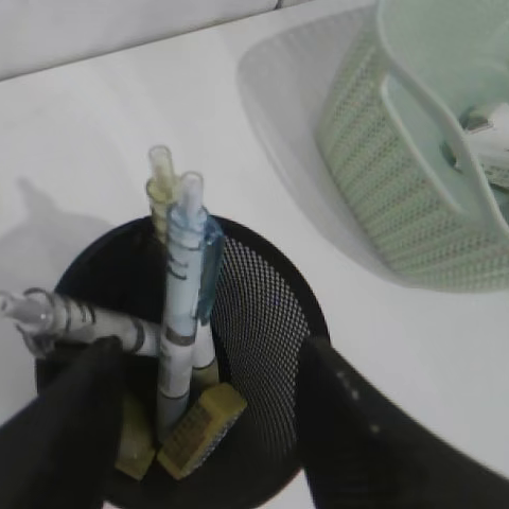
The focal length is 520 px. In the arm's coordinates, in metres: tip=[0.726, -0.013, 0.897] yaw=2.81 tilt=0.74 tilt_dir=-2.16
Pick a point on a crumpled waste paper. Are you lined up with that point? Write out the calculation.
Crumpled waste paper: at (501, 143)
Going straight down, the gripper lands at: (166, 398)
Offset right in the image ≈ 0.201 m
Offset up in the image ≈ 0.148 m
Image right, in the arm's axes = (cos(yaw), sin(yaw)) = (cos(2.81), sin(2.81)) = (-0.946, 0.326)
Image up, in the arm's axes = (-sin(yaw), cos(yaw)) = (-0.326, -0.946)
Move = offset right * image right + offset up * image up = 0.201 * (-0.946, 0.326) + 0.148 * (-0.326, -0.946) = (-0.238, -0.074) m
Goal = tip + move = (0.726, -0.013) + (-0.238, -0.074) = (0.488, -0.087) m
Length of the move = sqrt((-0.238)^2 + (-0.074)^2) = 0.249 m
Lined up (within 0.02 m)? 0.249 >= 0.02, so no
